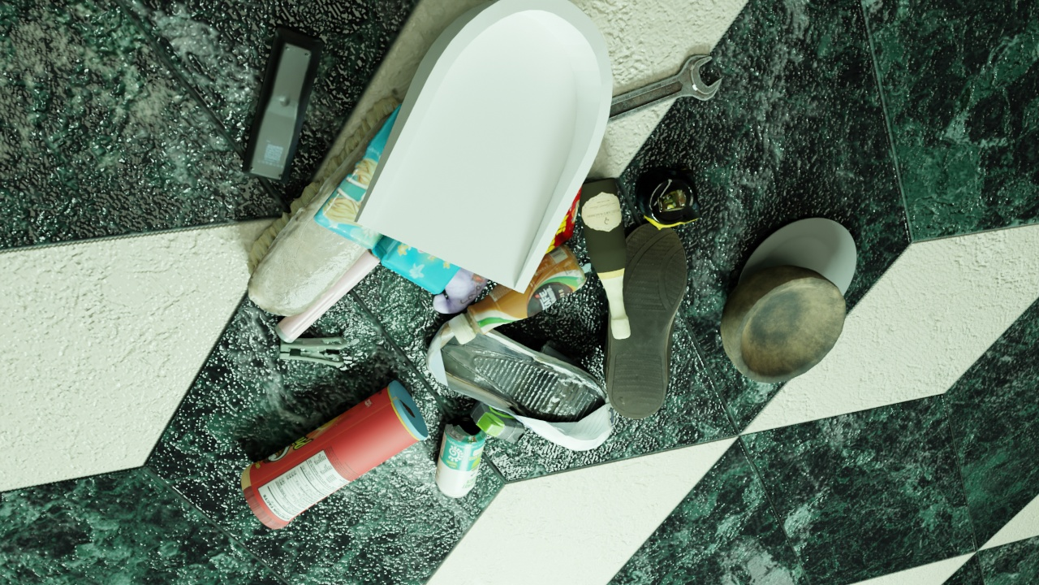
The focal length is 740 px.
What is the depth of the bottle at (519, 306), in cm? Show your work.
Edge pixels: (456, 339), (578, 261)
True span parallel to the image plane ≈ 16.9 cm
Apparent span = √((578 − 456)² + (339 − 261)²) = 145 px
Distance from the camera = focal length × true span / apparent span = 740 × 16.9 / 145 = 86.2 cm
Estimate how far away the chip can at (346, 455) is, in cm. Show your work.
Edge pixels: (250, 507), (415, 403)
True span parallel to the image plane ≈ 23.8 cm
Apparent span = √((415 − 250)² + (507 − 403)²) = 195 px
Distance from the camera = focal length × true span / apparent span = 740 × 23.8 / 195 = 90.3 cm
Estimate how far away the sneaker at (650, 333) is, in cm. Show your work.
Edge pixels: (662, 228), (626, 418)
True span parallel to the image plane ≈ 24.2 cm
Apparent span = √((662 − 626)² + (418 − 228)²) = 193 px
Distance from the camera = focal length × true span / apparent span = 740 × 24.2 / 193 = 92.8 cm
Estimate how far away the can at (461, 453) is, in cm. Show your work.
Edge pixels: (468, 418), (449, 496)
True span parallel to the image plane ≈ 10.7 cm
Apparent span = √((468 − 449)² + (496 − 418)²) = 80 px
Distance from the camera = focal length × true span / apparent span = 740 × 10.7 / 80 = 99.0 cm
